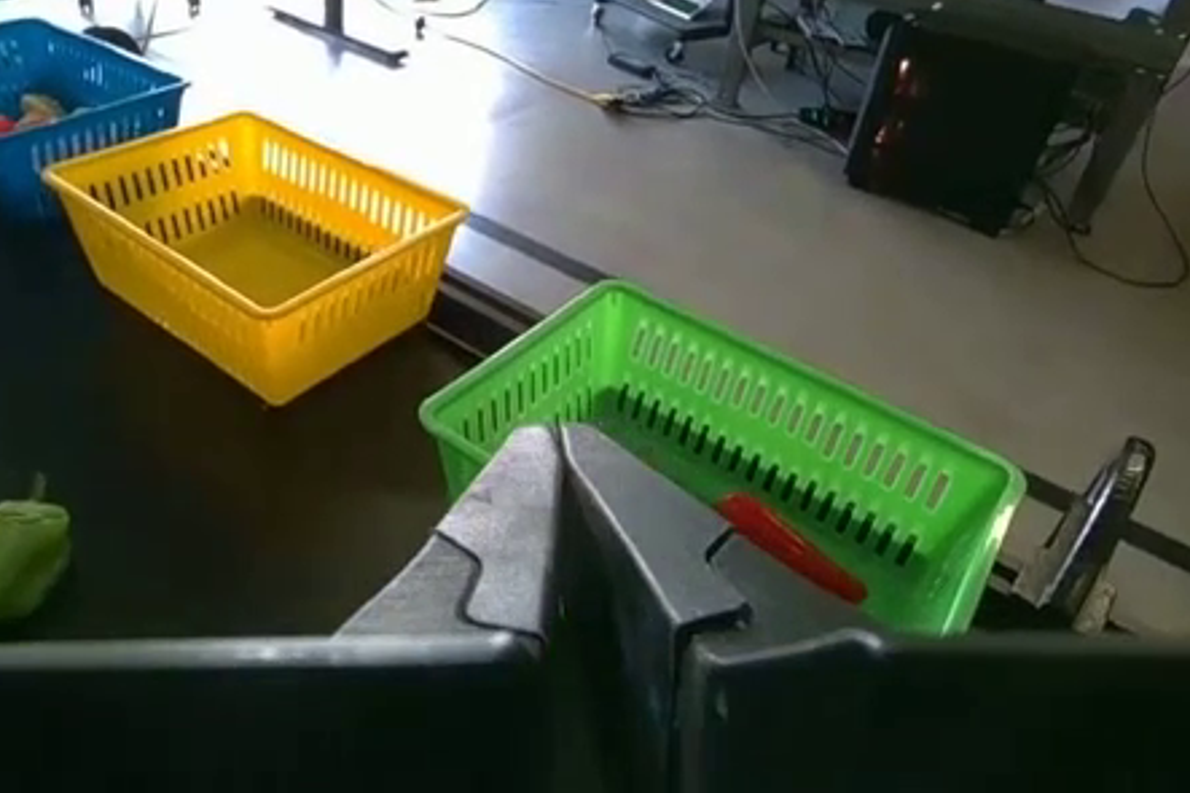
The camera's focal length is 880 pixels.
The width of the yellow basket at pixel (269, 245) is 0.17 m.
The real-world distance between the yellow basket at pixel (269, 245) and the green basket at pixel (734, 418) is approximately 0.24 m.
